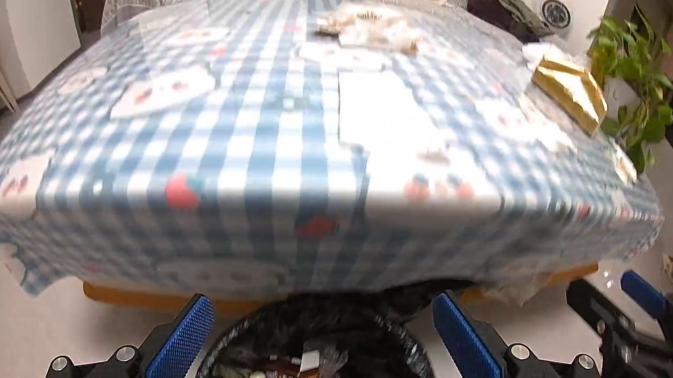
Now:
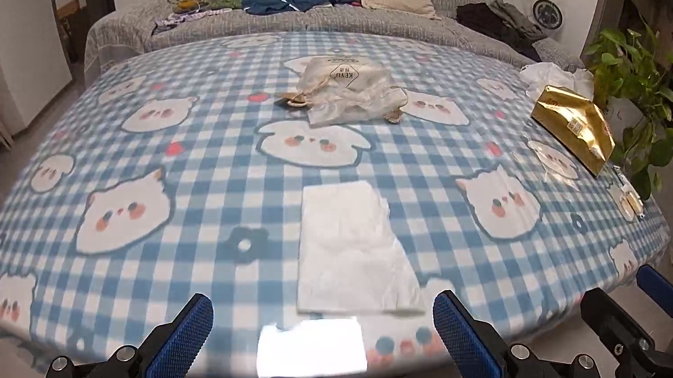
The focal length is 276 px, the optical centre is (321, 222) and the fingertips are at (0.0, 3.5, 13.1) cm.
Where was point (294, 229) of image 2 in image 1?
[334, 97]
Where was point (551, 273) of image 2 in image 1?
[554, 177]
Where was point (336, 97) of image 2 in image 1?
[362, 29]
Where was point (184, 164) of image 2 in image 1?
[228, 60]
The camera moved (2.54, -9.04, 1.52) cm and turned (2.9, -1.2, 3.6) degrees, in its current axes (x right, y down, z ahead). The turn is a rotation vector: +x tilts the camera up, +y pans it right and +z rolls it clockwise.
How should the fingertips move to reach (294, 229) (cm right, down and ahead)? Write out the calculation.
Same point in image 1: (334, 97)
Lens distortion: too large to triangulate
Depth ≈ 18.6 cm
Right of the camera = (x - centre x) × depth / focal length = (294 - 321) × 18.6 / 276 = -1.8 cm
Down from the camera = (y - centre y) × depth / focal length = (229 - 222) × 18.6 / 276 = 0.5 cm
From the fingertips = (right, down, depth) - fingertips = (-1.8, 0.5, 18.6) - (0.0, 3.5, 13.1) = (-1.8, -3.0, 5.5) cm
Would the fingertips close on that exact spot? no
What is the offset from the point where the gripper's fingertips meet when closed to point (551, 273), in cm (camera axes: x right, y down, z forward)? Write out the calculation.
Same point in image 1: (554, 177)
Lens distortion: too large to triangulate
Depth ≈ 16.9 cm
Right of the camera ≈ 19.4 cm
Down from the camera ≈ 4.4 cm
From the fingertips = (right, down, depth) - fingertips = (19.4, 4.4, 16.9) - (0.0, 3.5, 13.1) = (19.4, 0.9, 3.8) cm
Would the fingertips close on that exact spot? no
